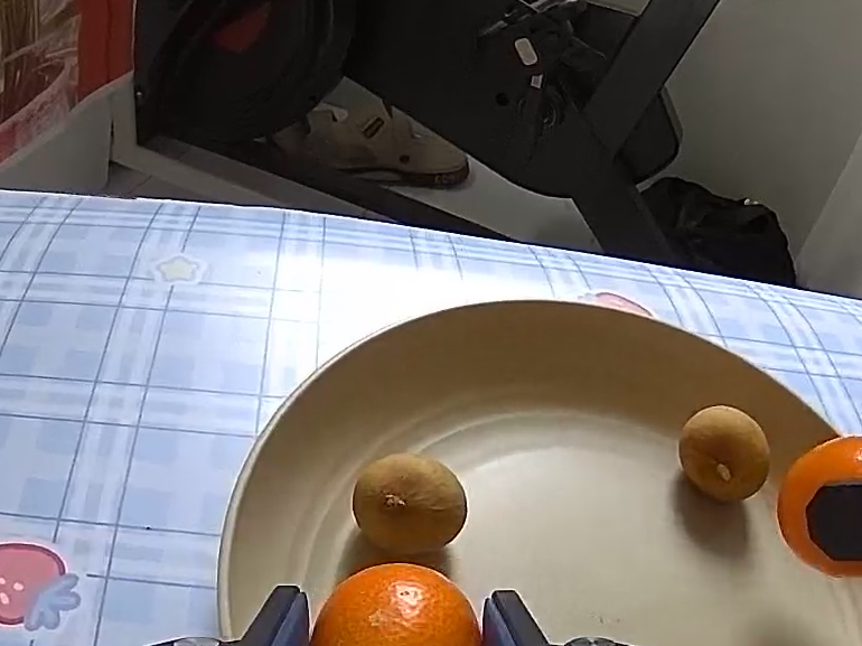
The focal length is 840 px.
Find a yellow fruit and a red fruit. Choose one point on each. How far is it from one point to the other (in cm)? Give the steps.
Yellow fruit: pixel (410, 507), depth ≈ 19.9 cm
Red fruit: pixel (12, 572), depth ≈ 19.8 cm
Gap in the image plane ≈ 10.4 cm
Depth gap = 19.9 - 19.8 = 0.1 cm
Total distance = sqrt(gap in the image plane^2 + depth gap^2) = sqrt(10.4^2 + 0.1^2) = 10.4 cm
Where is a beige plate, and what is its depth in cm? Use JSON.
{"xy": [560, 411], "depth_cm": 24.8}
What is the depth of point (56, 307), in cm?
26.3
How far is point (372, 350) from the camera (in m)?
0.229
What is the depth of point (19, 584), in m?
0.196
